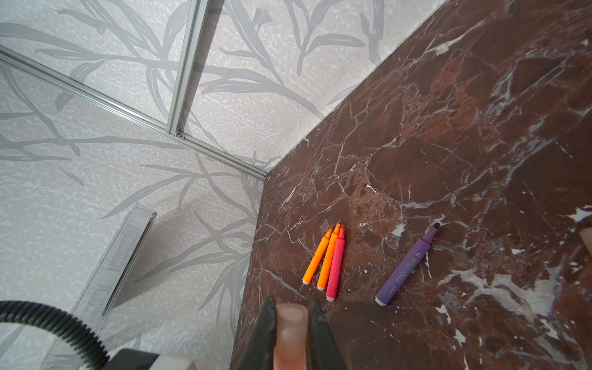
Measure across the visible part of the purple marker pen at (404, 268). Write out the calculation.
Physical size ≈ 12.3 cm
Endpoints: (378, 303), (439, 223)
Size in the image = √((439 - 378)² + (303 - 223)²) = 101 px
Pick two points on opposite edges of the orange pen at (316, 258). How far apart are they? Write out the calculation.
Physical size ≈ 11.9 cm
Endpoints: (304, 284), (332, 227)
Size in the image = √((332 - 304)² + (284 - 227)²) = 64 px
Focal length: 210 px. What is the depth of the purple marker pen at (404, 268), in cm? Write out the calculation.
Depth = focal length × physical size / size in the image = 210 × 12.3 / 101 = 25.6 cm
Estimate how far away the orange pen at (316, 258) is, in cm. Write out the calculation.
Depth = focal length × physical size / size in the image = 210 × 11.9 / 64 = 39.0 cm
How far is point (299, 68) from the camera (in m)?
0.553
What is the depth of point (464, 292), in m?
0.216
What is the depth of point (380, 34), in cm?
46.5
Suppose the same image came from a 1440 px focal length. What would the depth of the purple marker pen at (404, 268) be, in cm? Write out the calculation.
Depth = focal length × physical size / size in the image = 1440 × 12.3 / 101 = 175.4 cm
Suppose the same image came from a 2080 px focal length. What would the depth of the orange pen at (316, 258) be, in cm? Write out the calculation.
Depth = focal length × physical size / size in the image = 2080 × 11.9 / 64 = 386.8 cm
